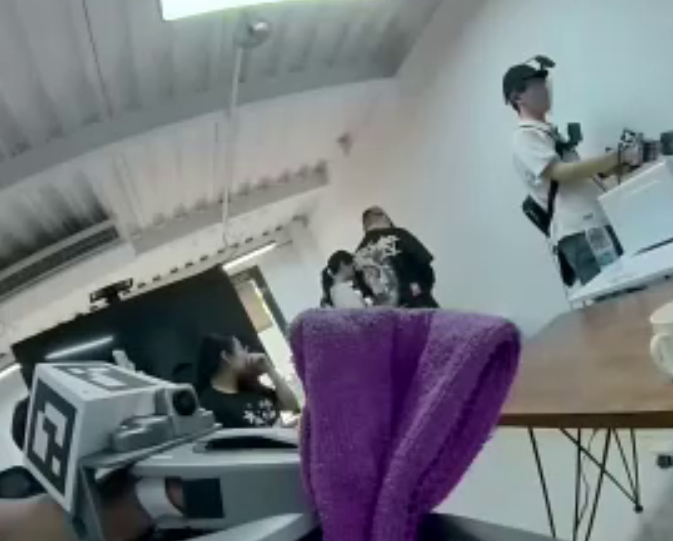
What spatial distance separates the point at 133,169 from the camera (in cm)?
301.2

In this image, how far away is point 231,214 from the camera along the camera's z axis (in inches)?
171.51

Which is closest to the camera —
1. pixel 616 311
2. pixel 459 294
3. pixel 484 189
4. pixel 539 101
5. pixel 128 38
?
pixel 616 311

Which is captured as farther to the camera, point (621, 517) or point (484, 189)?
point (484, 189)

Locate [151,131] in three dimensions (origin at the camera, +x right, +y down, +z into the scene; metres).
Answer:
(-1.256, -0.962, 2.441)

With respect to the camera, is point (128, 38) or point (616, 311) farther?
point (128, 38)

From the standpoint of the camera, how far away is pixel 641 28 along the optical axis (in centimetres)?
145.9

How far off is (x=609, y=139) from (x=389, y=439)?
250.5cm

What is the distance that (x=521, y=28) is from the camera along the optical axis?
2080mm

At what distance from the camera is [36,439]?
17.6cm

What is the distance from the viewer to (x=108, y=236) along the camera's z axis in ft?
10.250

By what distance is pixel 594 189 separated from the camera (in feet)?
5.162

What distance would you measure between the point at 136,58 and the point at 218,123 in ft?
3.420

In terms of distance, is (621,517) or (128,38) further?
(128,38)

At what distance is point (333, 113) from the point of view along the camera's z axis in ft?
12.382

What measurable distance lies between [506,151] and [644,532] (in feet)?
8.011

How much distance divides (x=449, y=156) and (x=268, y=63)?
1.587 metres

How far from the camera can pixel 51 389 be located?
0.178 m

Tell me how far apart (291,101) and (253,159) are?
106.8 centimetres

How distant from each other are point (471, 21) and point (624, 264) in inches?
84.16

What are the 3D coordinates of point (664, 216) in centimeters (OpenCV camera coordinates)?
(113.5, -23.1, 104.8)

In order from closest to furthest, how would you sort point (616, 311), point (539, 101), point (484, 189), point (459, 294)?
point (616, 311)
point (539, 101)
point (484, 189)
point (459, 294)

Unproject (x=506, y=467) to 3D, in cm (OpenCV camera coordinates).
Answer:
(88.4, 101.3, 165.8)
